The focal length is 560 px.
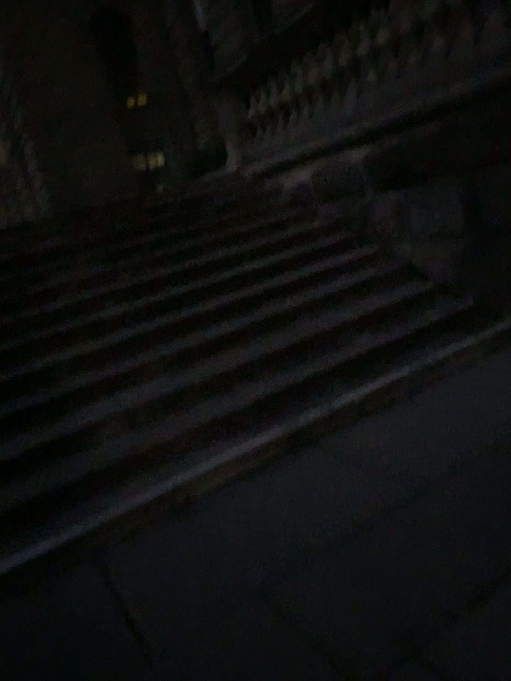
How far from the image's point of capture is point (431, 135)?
4.19m

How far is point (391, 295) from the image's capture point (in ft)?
14.3

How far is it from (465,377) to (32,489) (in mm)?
2597

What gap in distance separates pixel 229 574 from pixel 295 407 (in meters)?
1.42

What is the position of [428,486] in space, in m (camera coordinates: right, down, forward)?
(0.76, 0.67, 2.45)

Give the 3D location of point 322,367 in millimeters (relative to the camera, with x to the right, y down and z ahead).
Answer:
(443, 222, 3678)

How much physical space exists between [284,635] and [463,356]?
7.92ft

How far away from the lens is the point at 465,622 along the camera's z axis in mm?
1702

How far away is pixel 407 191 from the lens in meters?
4.68

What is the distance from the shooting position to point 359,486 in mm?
2592

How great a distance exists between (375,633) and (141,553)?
1.17 meters

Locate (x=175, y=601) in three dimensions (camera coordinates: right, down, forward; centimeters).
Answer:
(-30, 102, 213)

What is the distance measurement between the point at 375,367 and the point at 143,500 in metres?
1.79

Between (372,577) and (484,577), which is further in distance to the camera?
(372,577)

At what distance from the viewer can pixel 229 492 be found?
2.84 meters

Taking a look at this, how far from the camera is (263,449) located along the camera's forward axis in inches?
124

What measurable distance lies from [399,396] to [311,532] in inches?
54.5

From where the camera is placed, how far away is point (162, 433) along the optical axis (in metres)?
3.23

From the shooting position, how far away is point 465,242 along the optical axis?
428 centimetres
